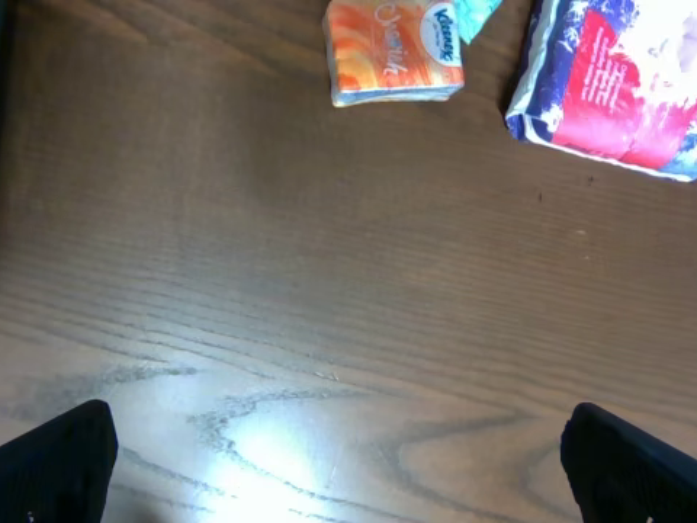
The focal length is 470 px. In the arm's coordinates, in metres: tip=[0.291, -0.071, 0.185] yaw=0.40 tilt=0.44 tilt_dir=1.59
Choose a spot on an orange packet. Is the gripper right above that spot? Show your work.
Orange packet: pixel (392, 37)
Going straight down, the gripper lands at: (279, 301)
Offset right in the image ≈ 0.058 m
Offset up in the image ≈ 0.146 m
Image right, in the arm's axes = (cos(yaw), sin(yaw)) = (cos(0.40), sin(0.40)) = (0.921, 0.389)
Image up, in the arm's axes = (-sin(yaw), cos(yaw)) = (-0.389, 0.921)
Move = offset right × image right + offset up × image up = 0.058 × (0.921, 0.389) + 0.146 × (-0.389, 0.921) = (-0.003, 0.157) m
Goal = tip + move = (0.291, -0.071) + (-0.003, 0.157) = (0.288, 0.086) m
Length of the move = √((-0.003)² + 0.157²) = 0.157 m
Lined up (within 0.02 m)? 0.157 ≥ 0.02, so no
